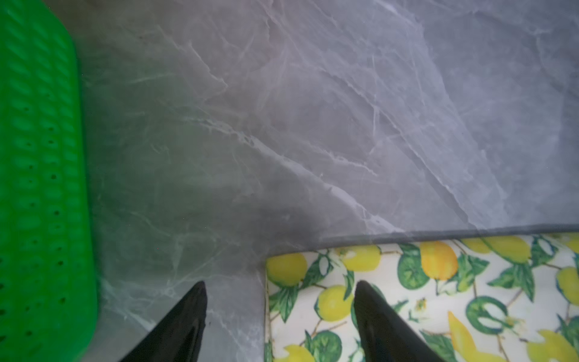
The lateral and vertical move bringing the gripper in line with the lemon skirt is 11.5 cm to the right and 1.8 cm down.
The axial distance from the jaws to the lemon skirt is 1.1 cm.
